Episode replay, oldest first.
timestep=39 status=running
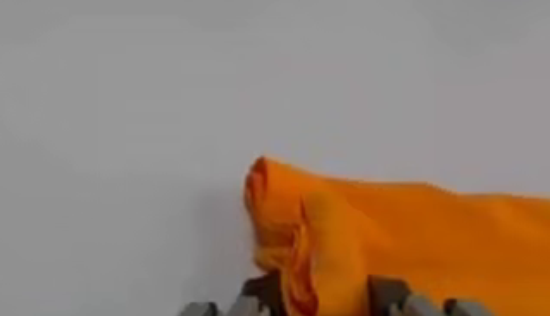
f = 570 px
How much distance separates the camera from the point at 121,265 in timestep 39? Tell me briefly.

Around 8.6 inches.

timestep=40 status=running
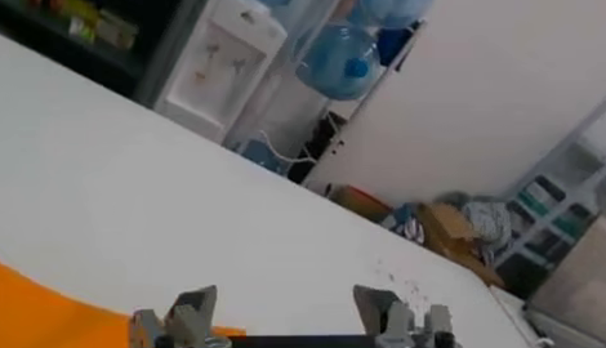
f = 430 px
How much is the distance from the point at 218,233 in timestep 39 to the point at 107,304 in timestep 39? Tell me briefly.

It's about 2.1 inches.

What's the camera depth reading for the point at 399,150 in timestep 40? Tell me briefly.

I'd estimate 92.8 inches.

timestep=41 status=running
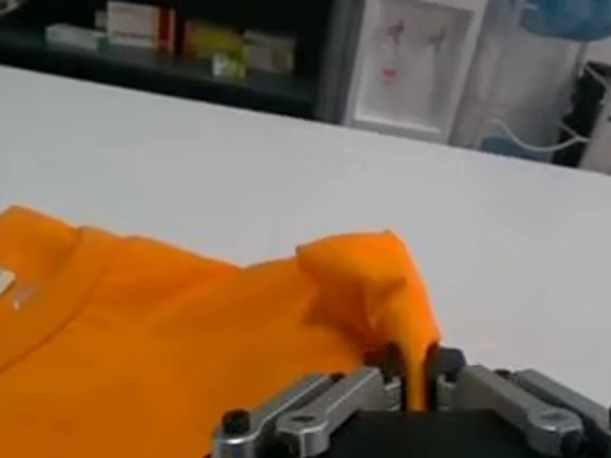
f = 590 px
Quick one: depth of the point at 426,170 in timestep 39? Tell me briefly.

Depth: 11.7 inches.

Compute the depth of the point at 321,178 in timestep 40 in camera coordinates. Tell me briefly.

I'd estimate 92.7 inches.

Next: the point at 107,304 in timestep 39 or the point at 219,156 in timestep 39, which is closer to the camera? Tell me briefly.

The point at 107,304 in timestep 39 is nearer.

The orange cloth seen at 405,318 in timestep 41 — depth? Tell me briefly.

It's 9.5 inches away.

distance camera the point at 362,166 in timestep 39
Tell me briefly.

It's 11.4 inches away.

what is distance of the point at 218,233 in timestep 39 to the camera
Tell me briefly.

I'd say 9.4 inches.

